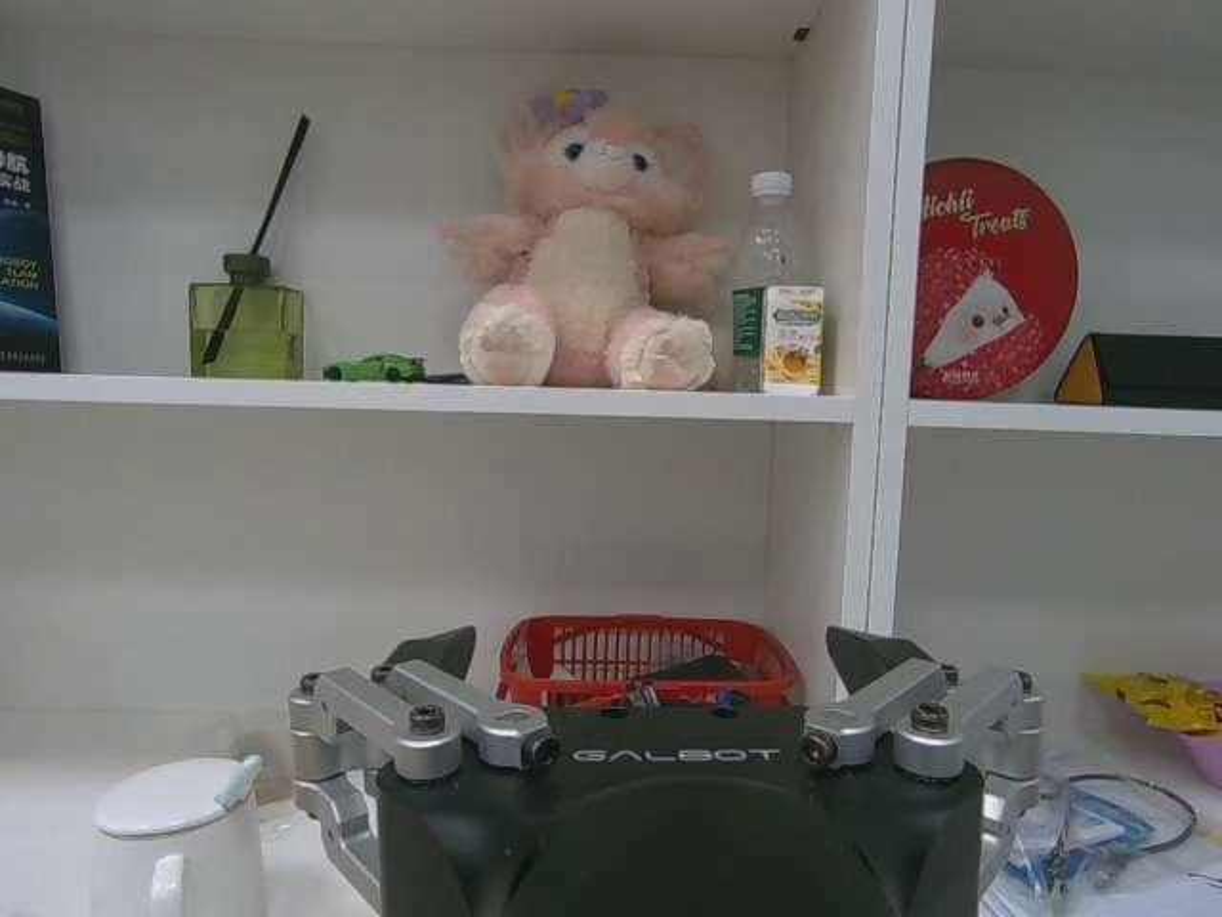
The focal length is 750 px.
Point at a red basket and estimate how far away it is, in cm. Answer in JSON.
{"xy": [648, 656], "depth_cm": 76.5}
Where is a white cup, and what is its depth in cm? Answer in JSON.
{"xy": [170, 835], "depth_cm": 41.7}
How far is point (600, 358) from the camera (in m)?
0.615
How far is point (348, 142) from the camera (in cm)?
72.0
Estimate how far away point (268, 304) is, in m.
0.696
